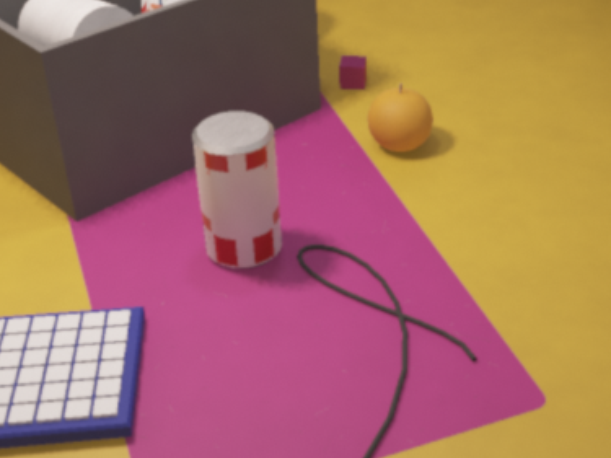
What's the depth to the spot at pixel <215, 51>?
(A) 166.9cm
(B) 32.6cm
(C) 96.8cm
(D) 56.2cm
(C)

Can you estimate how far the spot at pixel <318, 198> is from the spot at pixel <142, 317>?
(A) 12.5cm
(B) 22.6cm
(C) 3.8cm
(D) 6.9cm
(B)

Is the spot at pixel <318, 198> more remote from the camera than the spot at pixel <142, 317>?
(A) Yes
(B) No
(A)

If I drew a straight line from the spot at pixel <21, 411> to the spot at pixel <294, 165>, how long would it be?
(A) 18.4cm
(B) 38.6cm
(B)

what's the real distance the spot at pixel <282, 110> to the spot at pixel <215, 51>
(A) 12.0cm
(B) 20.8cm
(A)

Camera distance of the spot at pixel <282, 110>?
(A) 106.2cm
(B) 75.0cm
(A)

